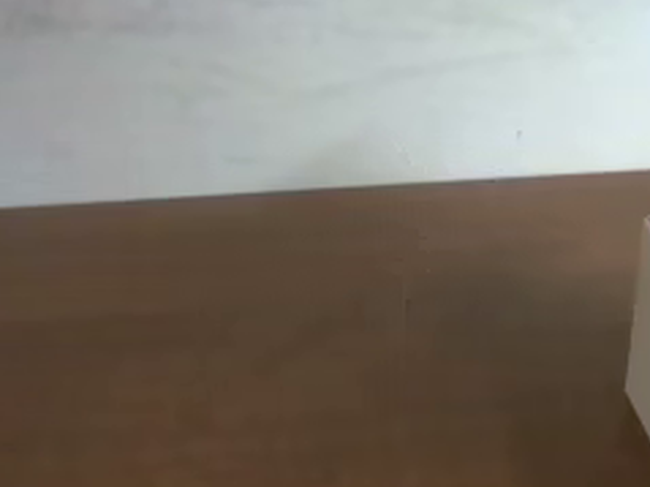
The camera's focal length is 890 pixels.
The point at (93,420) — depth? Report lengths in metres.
0.420

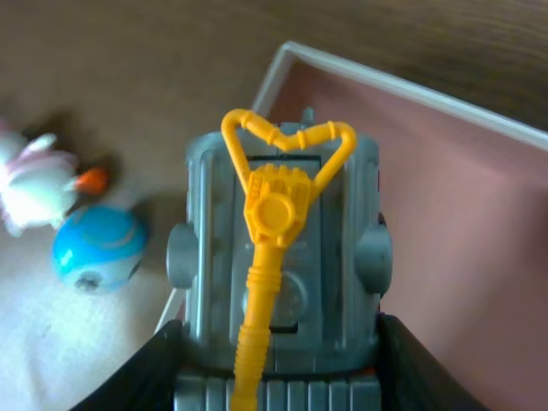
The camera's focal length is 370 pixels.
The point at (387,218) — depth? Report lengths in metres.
0.229

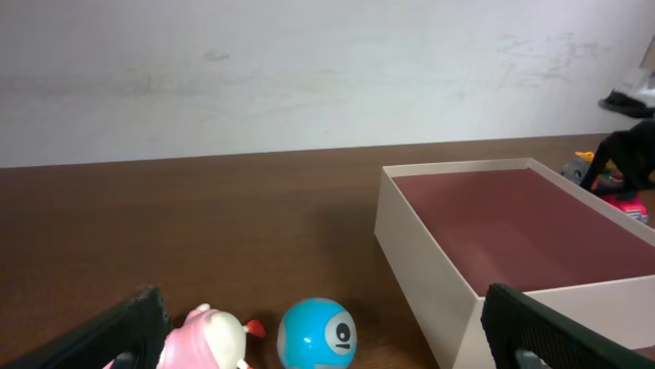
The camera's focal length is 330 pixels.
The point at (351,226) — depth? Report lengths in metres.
0.426

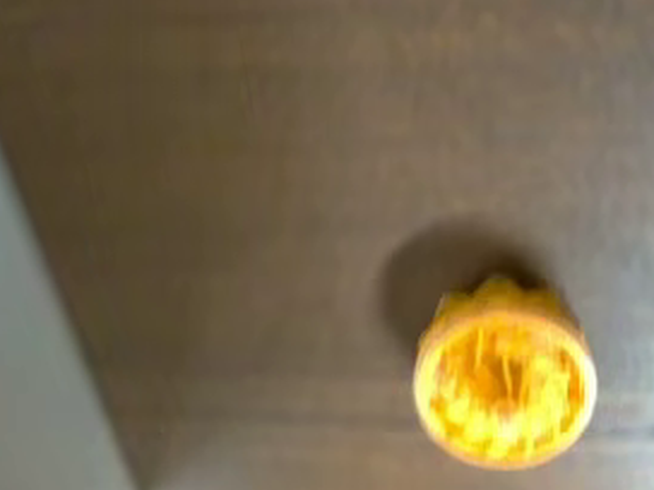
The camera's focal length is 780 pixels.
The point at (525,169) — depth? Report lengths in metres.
0.216

